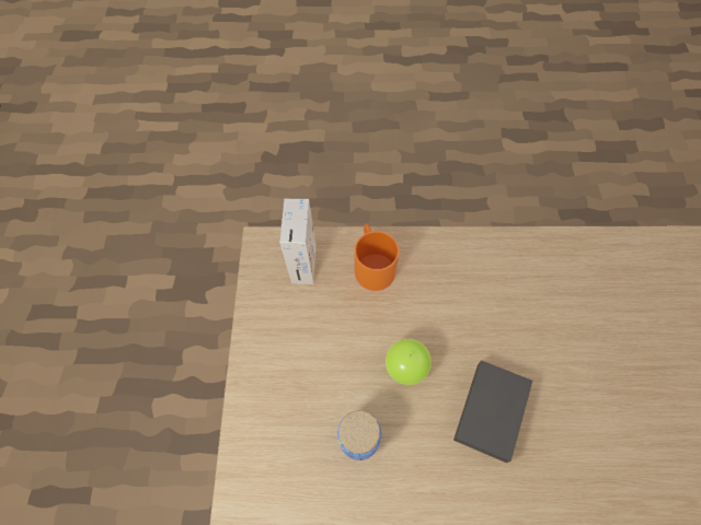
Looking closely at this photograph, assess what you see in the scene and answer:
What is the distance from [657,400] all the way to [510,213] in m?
1.023

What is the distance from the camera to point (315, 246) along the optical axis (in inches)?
42.39

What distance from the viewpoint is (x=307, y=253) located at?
0.916 meters

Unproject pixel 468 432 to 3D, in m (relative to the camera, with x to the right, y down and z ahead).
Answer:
(0.201, 0.291, 0.880)

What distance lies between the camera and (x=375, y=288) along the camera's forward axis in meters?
1.021

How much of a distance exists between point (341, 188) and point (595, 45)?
1.318 meters

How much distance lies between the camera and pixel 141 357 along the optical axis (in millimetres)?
1645

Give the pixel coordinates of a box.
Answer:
(298, 241)

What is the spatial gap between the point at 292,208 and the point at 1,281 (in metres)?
1.401

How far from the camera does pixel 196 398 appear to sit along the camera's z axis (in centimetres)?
158.4

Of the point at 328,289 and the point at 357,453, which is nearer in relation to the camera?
the point at 357,453

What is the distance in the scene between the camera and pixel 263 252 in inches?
42.35

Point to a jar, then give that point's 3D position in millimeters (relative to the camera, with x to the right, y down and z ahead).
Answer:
(359, 434), at (15, 275, 820)

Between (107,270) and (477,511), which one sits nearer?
(477,511)

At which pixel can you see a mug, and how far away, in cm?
(376,256), 106.3 cm

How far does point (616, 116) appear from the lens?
6.733ft

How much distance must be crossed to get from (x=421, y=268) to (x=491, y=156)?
108.4cm

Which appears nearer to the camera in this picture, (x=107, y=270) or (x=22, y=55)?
(x=107, y=270)

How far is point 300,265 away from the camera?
962 millimetres

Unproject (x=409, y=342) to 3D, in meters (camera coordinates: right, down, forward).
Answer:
(0.104, 0.143, 0.914)
